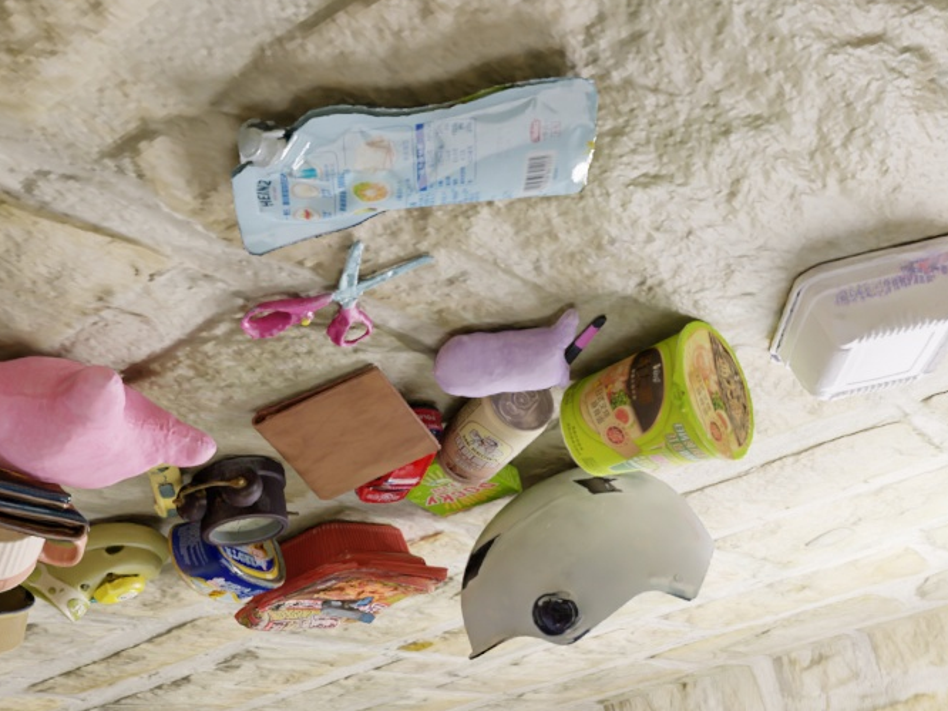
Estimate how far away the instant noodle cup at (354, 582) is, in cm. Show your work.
Opposite edges: (253, 597), (439, 586)
True size ≈ 19.3 cm
Size in the image = √((439 − 253)² + (597 − 586)²) = 186 px
Focal length ≈ 1310 px
Distance = focal length × true size ÷ size in the image = 1310 × 19.3 ÷ 186 = 135.9 cm
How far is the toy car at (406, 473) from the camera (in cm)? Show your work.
Opposite edges: (435, 405), (375, 504)
True size ≈ 9.6 cm
Size in the image = √((435 − 375)² + (504 − 405)²) = 116 px
Distance = focal length × true size ÷ size in the image = 1310 × 9.6 ÷ 116 = 108.4 cm
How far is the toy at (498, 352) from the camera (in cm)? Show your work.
Opposite edges: (433, 369), (576, 334)
True size ≈ 10.8 cm
Size in the image = √((576 − 433)² + (369 − 334)²) = 147 px
Distance = focal length × true size ÷ size in the image = 1310 × 10.8 ÷ 147 = 96.2 cm
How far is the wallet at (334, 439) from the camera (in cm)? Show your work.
Opposite edges: (253, 419), (438, 447)
True size ≈ 14.6 cm
Size in the image = √((438 − 253)² + (447 − 419)²) = 187 px
Distance = focal length × true size ÷ size in the image = 1310 × 14.6 ÷ 187 = 102.3 cm
